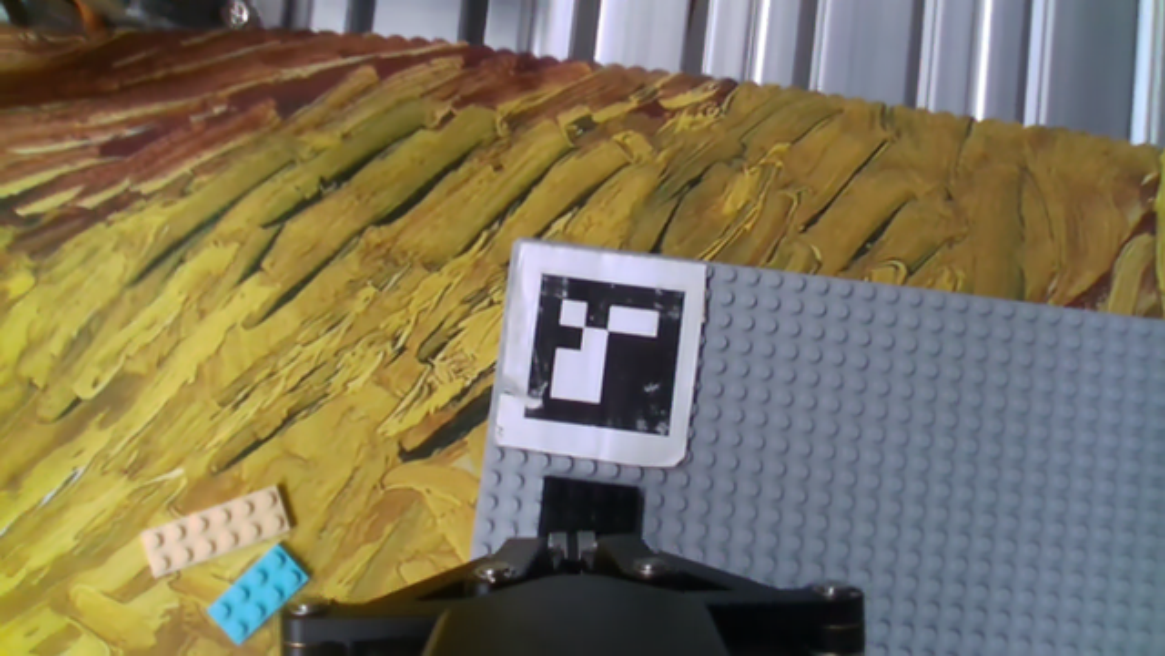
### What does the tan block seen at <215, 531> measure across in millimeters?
16

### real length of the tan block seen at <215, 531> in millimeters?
47

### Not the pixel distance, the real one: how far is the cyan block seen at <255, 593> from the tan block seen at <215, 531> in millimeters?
25

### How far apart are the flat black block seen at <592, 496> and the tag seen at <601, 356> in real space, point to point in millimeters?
47

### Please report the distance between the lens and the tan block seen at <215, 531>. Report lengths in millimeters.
277

